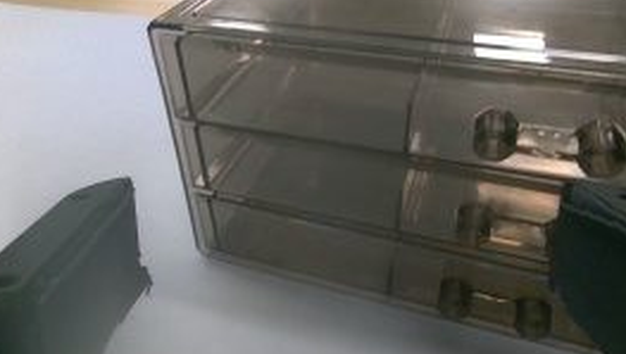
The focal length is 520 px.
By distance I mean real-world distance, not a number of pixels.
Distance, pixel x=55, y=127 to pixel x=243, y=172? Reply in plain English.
Roughly 7.0 in in a straight line.
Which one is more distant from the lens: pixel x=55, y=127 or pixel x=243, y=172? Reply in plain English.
I think pixel x=55, y=127.
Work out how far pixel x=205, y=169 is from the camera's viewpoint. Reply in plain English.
Maybe 7.3 in.
